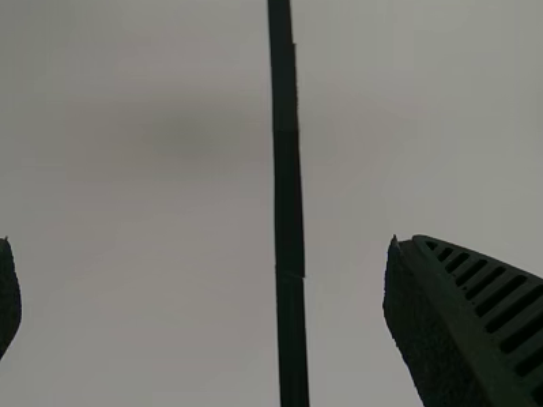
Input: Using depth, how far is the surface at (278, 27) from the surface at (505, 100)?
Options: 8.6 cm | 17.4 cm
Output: 17.4 cm
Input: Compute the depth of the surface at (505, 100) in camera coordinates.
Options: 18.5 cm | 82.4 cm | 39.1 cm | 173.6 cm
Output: 39.1 cm
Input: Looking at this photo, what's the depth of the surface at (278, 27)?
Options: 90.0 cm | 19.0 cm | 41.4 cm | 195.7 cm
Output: 41.4 cm
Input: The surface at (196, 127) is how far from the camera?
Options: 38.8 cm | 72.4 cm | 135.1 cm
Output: 38.8 cm
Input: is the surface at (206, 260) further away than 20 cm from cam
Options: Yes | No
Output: Yes
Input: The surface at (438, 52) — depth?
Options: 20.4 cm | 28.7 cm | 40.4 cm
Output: 40.4 cm
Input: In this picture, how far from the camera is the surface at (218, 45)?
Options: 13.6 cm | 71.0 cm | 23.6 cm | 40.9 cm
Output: 40.9 cm
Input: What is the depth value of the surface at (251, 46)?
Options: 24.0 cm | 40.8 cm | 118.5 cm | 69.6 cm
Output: 40.8 cm
